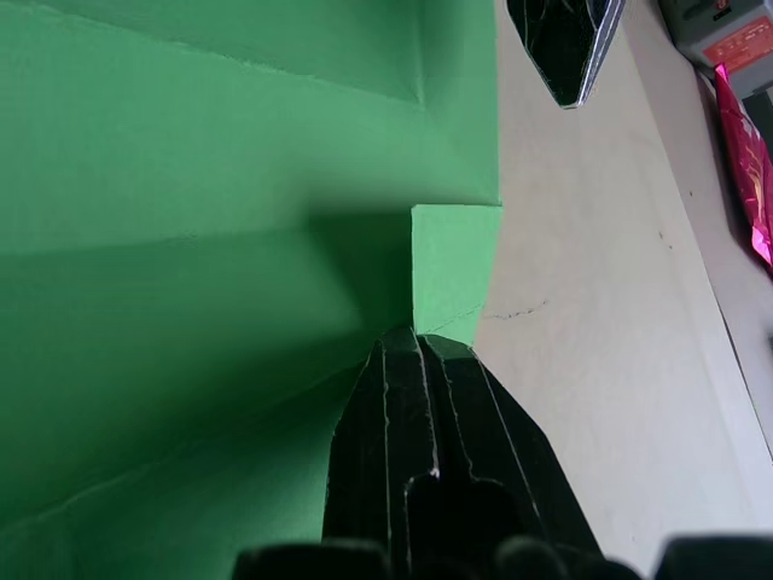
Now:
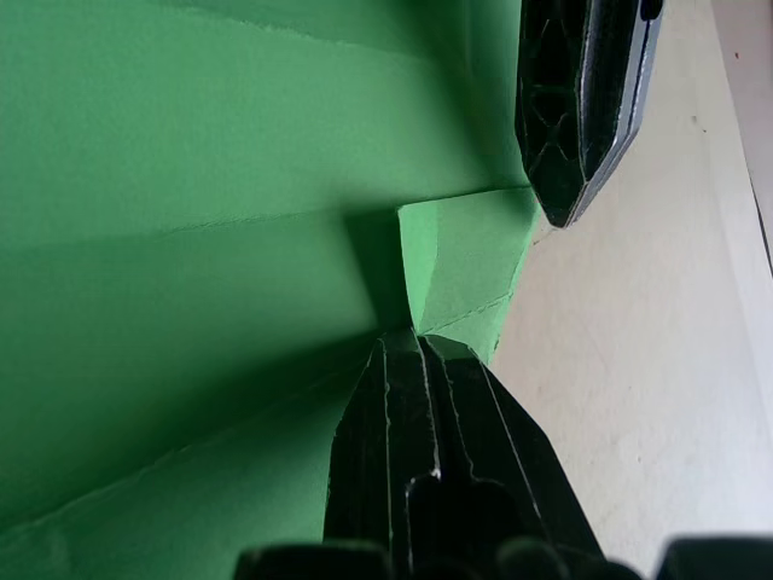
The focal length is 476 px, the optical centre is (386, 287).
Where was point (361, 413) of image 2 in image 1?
on the gripper
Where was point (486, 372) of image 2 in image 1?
on the gripper
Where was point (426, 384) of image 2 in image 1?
on the gripper
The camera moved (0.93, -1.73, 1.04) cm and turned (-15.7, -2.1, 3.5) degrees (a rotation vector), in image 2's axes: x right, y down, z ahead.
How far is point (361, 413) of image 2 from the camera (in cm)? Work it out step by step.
Match in image 1: it moves with the camera, so can't triangulate
Estimated depth ≈ 6.9 cm
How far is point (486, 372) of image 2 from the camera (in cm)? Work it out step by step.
Match in image 1: it moves with the camera, so can't triangulate
Estimated depth ≈ 7.9 cm
